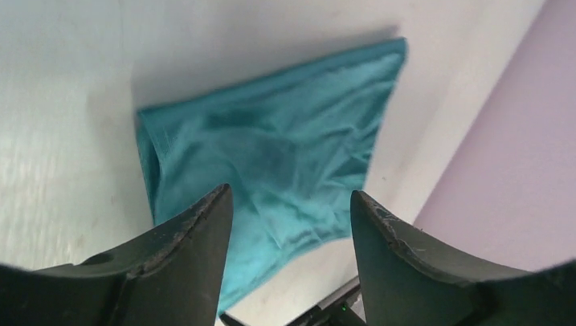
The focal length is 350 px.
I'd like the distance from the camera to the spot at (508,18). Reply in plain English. The spot at (508,18) is at a depth of 20.5 in.
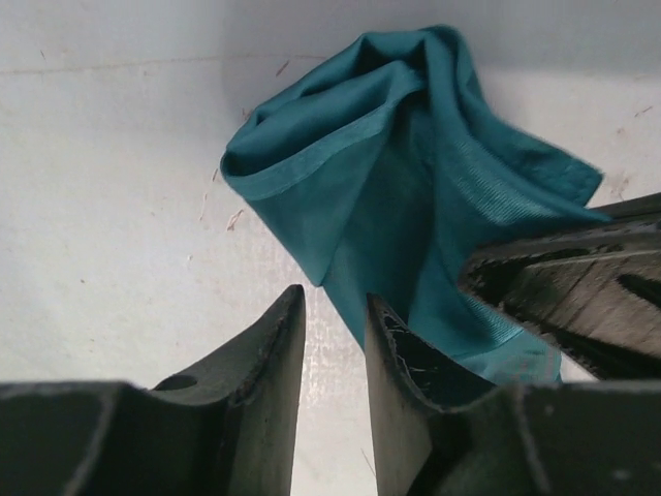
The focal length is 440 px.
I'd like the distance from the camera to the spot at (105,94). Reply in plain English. The spot at (105,94) is at a depth of 5.7 in.
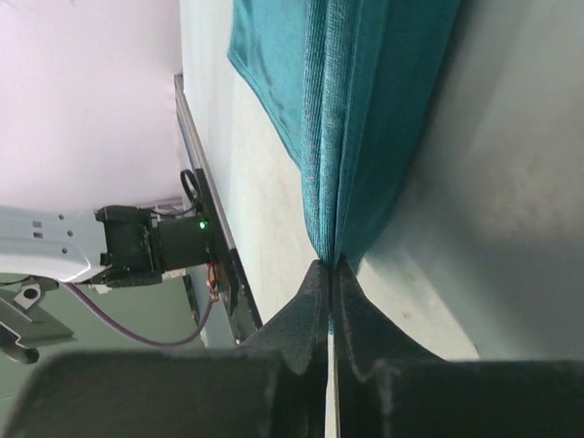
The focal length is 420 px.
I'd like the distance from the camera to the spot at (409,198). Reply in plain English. The spot at (409,198) is at a depth of 5.4 in.
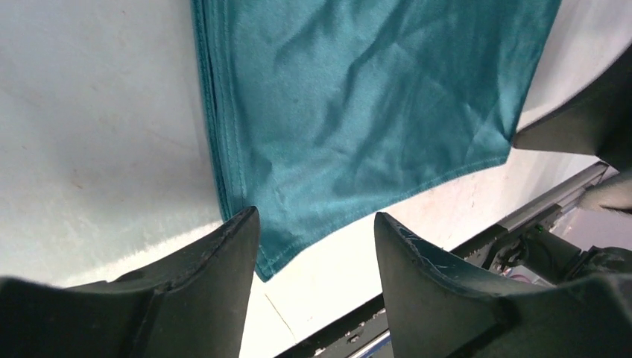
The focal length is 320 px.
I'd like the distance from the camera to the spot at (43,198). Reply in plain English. The spot at (43,198) is at a depth of 4.1 in.
